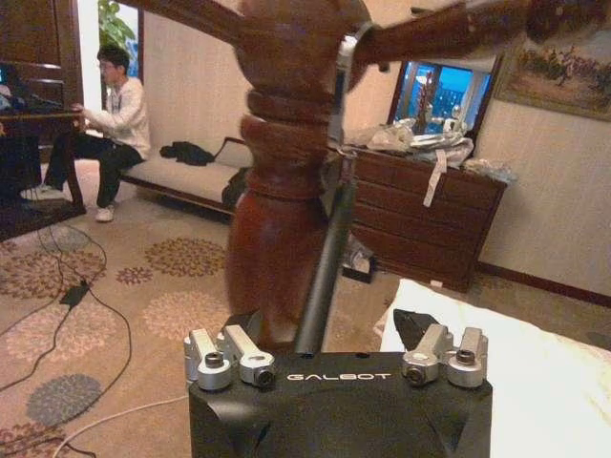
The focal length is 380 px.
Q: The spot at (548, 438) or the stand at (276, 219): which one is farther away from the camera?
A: The spot at (548, 438)
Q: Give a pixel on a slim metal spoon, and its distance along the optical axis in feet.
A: Slim metal spoon not visible
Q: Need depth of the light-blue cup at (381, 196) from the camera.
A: Can't see any light-blue cup
